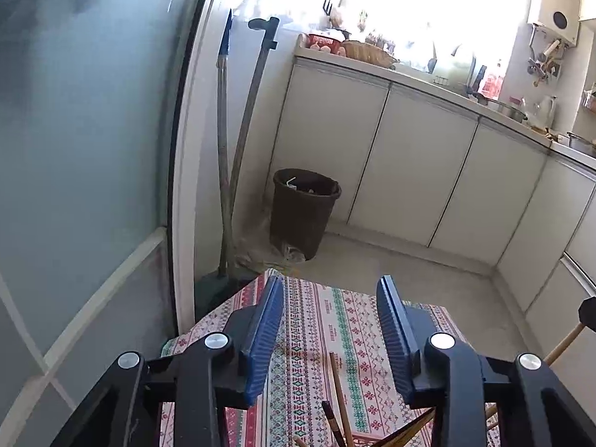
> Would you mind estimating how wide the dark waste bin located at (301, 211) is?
212 millimetres
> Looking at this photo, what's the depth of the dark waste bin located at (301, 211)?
1043 millimetres
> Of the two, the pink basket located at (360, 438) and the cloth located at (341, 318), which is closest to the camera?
The pink basket
